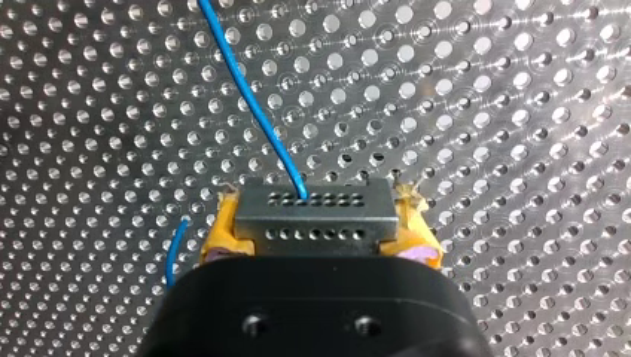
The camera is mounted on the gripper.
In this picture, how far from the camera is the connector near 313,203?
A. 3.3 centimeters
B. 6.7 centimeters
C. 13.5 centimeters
C

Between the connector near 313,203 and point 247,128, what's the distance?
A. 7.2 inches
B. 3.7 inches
A

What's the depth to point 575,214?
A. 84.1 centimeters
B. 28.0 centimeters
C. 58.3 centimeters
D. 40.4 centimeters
B

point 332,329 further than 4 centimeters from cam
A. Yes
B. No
A

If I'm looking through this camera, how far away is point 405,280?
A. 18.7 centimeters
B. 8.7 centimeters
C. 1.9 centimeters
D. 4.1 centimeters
B

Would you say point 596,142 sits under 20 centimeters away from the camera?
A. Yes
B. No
B

